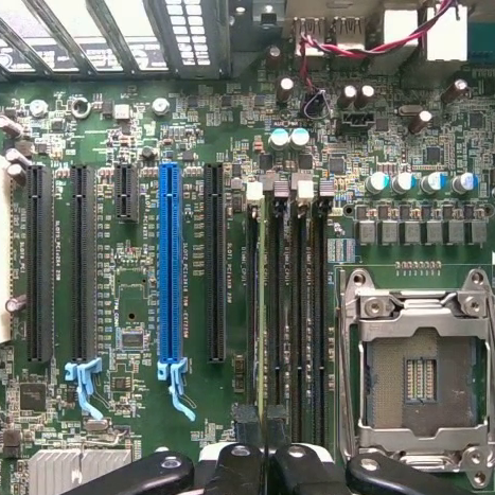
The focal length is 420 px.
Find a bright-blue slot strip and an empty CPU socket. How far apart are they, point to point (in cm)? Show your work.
Bright-blue slot strip: pixel (172, 266), depth ≈ 19.3 cm
Empty CPU socket: pixel (421, 371), depth ≈ 19.6 cm
Gap across the image ≈ 12.7 cm
Depth gap = 19.6 - 19.3 = 0.3 cm
Distance = sqrt(gap across the image^2 + depth gap^2) = sqrt(12.7^2 + 0.3^2) = 12.7 cm
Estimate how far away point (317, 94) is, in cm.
18.4
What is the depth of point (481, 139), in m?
0.201
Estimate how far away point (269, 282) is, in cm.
19.9
